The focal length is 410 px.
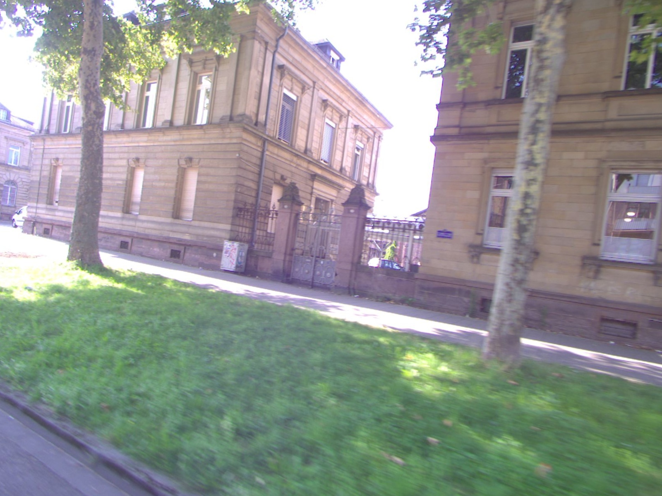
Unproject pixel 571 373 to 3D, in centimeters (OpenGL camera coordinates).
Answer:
(309, -157, -533)

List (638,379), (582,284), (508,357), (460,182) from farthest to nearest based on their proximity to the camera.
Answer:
(460,182) → (582,284) → (638,379) → (508,357)

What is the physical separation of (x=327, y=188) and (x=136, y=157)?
29.8ft

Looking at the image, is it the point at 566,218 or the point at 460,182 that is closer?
the point at 566,218

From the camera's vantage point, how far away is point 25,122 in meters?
46.5

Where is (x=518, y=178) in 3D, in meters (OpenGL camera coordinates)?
(2.52, 0.90, -5.63)

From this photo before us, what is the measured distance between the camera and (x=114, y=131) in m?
19.0

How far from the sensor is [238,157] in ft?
50.6

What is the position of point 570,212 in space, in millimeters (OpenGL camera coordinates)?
(5782, 828, -10096)

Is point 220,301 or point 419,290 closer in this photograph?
point 220,301

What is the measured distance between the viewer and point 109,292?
23.8 ft

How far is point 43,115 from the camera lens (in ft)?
75.4

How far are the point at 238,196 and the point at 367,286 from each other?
20.5 ft

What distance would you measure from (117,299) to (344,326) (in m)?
3.92

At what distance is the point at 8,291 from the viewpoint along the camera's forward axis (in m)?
6.61

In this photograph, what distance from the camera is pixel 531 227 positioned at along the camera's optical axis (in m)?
5.49

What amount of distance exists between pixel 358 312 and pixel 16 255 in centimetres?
1016

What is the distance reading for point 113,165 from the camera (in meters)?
19.2

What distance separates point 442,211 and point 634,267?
4.50 meters

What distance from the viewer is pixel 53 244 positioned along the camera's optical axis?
57.3 feet

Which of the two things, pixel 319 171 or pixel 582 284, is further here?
pixel 319 171

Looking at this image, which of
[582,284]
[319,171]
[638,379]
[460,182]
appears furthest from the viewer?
[319,171]

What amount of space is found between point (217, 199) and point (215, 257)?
2181 mm
